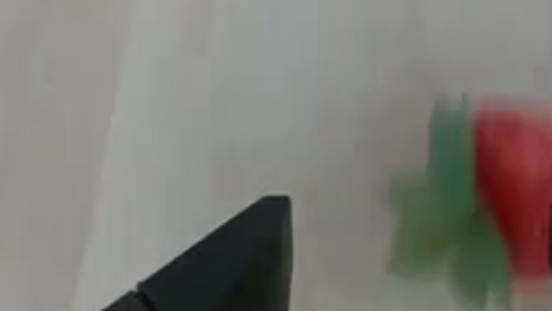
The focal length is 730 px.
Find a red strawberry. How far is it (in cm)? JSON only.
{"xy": [537, 167], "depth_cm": 14.6}
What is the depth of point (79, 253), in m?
0.159
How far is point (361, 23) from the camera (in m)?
0.155
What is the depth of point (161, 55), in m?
0.158
